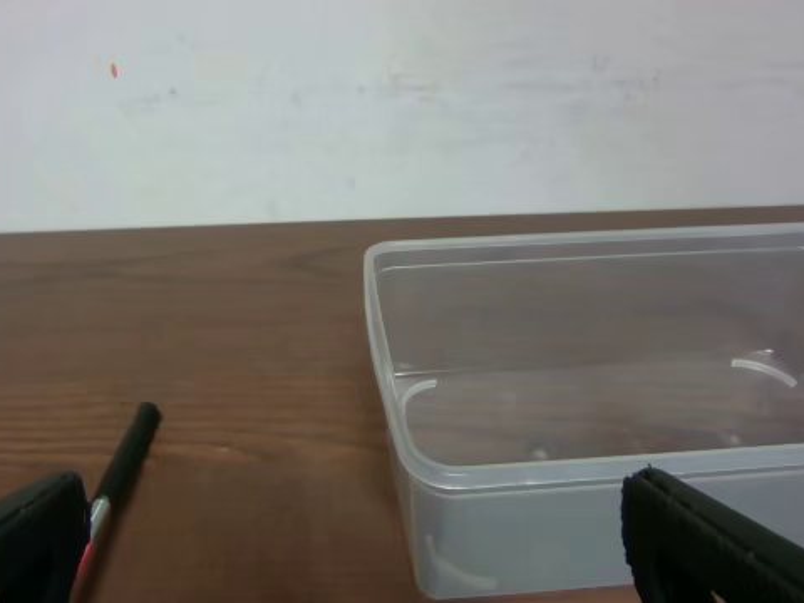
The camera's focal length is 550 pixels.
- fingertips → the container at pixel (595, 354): 34 centimeters.
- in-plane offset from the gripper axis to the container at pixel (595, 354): Right: 17 centimeters, then down: 13 centimeters.
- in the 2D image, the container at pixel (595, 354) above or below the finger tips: Above.
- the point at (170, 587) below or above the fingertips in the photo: Below.
